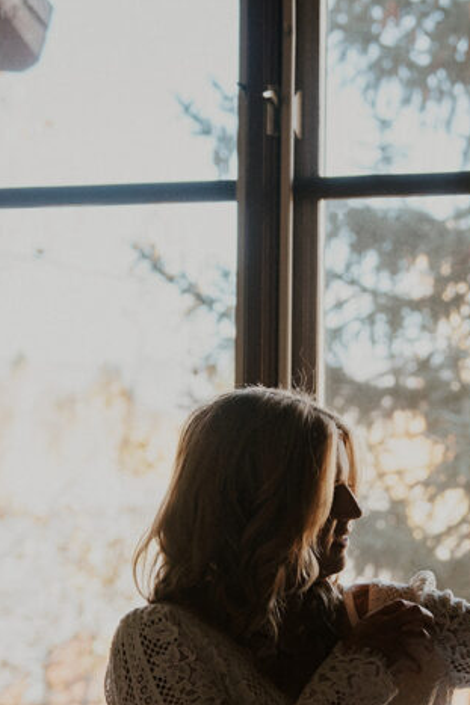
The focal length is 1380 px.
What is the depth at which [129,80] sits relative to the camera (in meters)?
2.79

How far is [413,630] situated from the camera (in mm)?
1745

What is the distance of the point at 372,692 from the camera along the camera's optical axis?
1688mm

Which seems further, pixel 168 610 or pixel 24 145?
pixel 24 145

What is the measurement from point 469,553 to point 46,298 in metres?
1.01

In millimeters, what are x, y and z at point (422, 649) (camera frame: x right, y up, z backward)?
(244, -388, -1758)

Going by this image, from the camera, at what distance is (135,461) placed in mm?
2703

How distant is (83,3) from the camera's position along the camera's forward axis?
2.84 meters

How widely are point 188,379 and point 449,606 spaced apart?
0.97 meters

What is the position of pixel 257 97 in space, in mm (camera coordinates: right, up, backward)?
(44, 472, -2632)

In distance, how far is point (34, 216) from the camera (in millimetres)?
2844

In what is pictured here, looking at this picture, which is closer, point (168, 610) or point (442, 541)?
point (168, 610)

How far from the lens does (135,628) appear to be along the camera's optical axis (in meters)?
1.72

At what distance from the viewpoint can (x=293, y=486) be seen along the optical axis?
5.76ft

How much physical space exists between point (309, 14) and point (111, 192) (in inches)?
20.0

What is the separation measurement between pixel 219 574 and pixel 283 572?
0.28 ft

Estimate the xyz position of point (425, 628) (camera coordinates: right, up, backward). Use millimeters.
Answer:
(248, -361, -1763)

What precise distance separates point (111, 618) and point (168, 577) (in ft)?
3.00

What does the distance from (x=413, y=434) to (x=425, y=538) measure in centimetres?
19

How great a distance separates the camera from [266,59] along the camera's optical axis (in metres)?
2.63

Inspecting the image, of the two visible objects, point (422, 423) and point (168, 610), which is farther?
point (422, 423)
